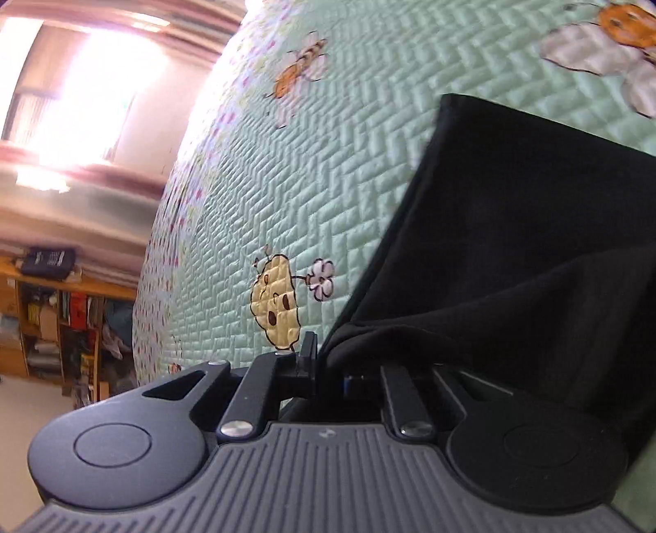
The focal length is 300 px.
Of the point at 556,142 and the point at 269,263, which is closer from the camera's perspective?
the point at 556,142

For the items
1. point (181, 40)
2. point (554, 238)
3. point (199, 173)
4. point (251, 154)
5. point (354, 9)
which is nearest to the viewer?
point (554, 238)

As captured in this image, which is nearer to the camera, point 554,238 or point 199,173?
point 554,238

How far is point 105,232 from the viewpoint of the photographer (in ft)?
5.430

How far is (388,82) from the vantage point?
0.697ft

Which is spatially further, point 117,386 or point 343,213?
point 117,386

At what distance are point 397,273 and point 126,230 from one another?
2.165 m

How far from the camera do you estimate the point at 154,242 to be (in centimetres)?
105.7

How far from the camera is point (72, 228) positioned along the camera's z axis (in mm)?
1524

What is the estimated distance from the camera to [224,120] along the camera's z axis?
58.2cm

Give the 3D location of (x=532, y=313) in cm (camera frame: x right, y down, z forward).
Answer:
(7.0, 1.6, 8.7)

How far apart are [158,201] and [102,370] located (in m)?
1.276

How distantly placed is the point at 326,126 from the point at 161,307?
26.38 inches

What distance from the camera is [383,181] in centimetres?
19.8

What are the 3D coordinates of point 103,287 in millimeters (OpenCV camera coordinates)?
(-1543, 149, 1677)

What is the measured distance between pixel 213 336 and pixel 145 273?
3.221 ft

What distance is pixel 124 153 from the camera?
5.374ft

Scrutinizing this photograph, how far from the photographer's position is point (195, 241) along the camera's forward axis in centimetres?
53.3

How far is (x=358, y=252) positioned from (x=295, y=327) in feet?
0.272

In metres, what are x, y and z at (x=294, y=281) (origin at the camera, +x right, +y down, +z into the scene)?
(-0.028, 0.014, 0.255)

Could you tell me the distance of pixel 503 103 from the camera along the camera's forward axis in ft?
0.445

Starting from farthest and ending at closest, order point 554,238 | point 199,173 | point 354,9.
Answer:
point 199,173
point 354,9
point 554,238

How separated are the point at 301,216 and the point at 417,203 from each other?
0.425 ft
